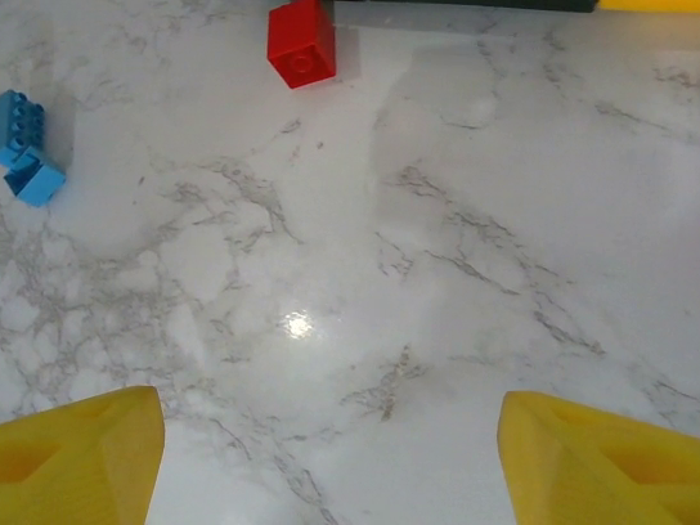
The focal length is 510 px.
What's the horizontal direction, as seen in this image, that the blue brick at column 17, row 119 should be moved to line up with the gripper? Answer in JSON.

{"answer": "right"}

Is advancing the gripper 80 cm enough to take its fingertips past the blue brick at column 17, row 119? Answer in JSON.

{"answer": true}

